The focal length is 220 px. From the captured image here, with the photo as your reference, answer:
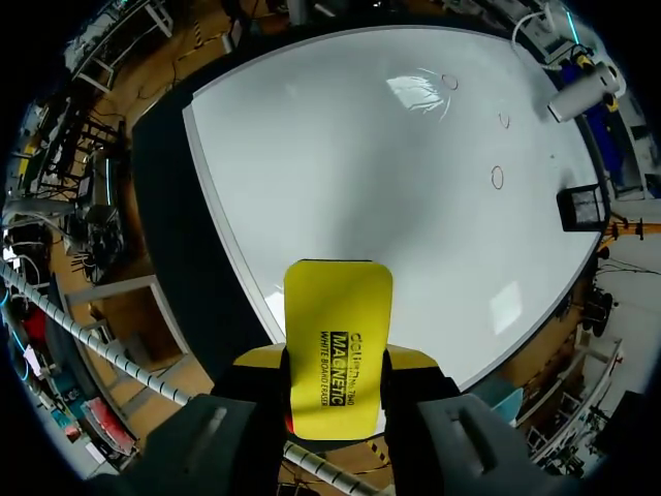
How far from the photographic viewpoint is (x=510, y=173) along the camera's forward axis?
22.6cm

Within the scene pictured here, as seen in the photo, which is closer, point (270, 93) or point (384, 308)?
point (384, 308)

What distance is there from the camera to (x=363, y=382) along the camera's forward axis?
0.292 ft

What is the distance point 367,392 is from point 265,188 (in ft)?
0.699

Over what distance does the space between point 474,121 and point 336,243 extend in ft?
0.872

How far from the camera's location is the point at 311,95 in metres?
0.218

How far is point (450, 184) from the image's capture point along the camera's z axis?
22.6 cm

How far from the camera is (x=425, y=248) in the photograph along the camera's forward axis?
0.752 feet

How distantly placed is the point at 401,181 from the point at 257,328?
23.4 cm

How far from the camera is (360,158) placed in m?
0.223

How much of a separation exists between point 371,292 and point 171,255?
0.267m

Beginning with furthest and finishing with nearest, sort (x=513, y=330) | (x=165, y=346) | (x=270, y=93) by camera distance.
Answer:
(x=165, y=346) > (x=513, y=330) > (x=270, y=93)

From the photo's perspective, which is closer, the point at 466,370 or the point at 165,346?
the point at 466,370

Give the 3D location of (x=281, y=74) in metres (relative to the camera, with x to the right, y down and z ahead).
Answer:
(-0.074, -0.242, 0.216)

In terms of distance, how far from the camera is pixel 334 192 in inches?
8.84

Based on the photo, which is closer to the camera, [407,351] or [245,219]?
[407,351]

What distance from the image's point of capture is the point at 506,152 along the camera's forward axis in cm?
22.4

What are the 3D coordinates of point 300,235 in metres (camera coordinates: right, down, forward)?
(-0.038, -0.019, 0.226)

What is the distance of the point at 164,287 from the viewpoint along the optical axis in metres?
0.229

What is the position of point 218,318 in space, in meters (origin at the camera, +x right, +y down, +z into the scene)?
(-0.145, 0.081, 0.231)

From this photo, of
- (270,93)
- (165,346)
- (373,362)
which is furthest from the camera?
(165,346)

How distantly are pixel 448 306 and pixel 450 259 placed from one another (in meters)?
0.057

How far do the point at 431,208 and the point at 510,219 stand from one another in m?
0.136
